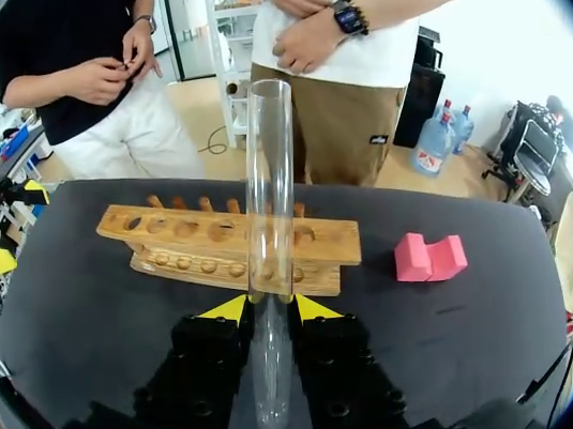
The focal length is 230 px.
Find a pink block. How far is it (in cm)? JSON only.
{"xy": [413, 264], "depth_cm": 19.4}
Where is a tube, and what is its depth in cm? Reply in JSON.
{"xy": [271, 134], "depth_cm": 9.9}
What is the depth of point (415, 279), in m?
0.213
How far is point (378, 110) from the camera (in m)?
0.387
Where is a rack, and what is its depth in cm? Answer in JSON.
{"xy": [235, 25], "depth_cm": 118.3}
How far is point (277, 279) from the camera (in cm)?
9.8
